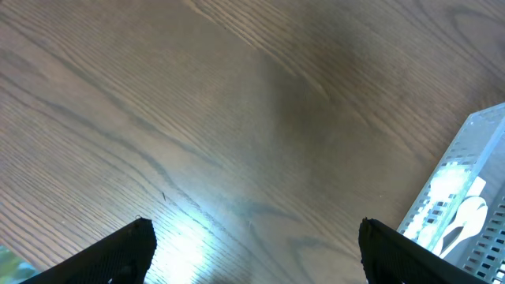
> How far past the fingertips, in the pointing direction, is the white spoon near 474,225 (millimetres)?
approx. 213 mm
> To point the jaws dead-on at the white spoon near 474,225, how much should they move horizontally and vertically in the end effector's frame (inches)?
right: 12.9 in; down: 8.0 in
